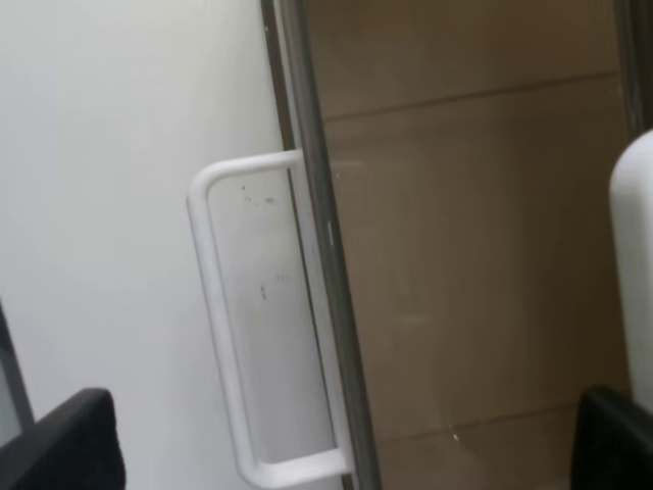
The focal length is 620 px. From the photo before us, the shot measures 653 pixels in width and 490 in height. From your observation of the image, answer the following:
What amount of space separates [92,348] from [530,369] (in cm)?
18.0

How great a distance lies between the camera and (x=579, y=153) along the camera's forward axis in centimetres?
25.4

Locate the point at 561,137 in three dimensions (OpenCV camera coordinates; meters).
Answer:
(0.094, -0.044, 0.252)

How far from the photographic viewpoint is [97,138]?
0.233 meters

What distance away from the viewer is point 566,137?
9.93 inches

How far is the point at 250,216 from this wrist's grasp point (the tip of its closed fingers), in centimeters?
13.5

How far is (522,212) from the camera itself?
0.255 m

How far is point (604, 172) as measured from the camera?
0.843 ft

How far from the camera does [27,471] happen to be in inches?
3.55

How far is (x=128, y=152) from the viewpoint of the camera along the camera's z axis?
235mm

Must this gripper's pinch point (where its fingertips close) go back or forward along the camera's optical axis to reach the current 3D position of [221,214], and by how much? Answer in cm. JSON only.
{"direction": "forward", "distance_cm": 12.3}

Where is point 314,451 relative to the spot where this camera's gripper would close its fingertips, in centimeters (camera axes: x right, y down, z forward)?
(-0.8, 5.7, 14.2)

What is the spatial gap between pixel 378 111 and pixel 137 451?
167mm

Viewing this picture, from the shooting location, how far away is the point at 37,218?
23.5 cm

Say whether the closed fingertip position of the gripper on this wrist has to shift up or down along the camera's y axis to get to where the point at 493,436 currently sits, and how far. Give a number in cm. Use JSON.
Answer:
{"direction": "down", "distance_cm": 5.3}

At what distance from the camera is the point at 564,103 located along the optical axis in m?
0.250

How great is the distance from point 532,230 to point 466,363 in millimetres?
62

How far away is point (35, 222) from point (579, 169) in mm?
214

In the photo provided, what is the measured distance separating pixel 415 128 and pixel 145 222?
111mm

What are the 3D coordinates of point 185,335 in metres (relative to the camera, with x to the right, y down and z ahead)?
(-0.057, 0.036, 0.248)

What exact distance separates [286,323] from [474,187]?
0.308ft

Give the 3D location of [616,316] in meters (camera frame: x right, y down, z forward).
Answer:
(0.123, 0.030, 0.269)
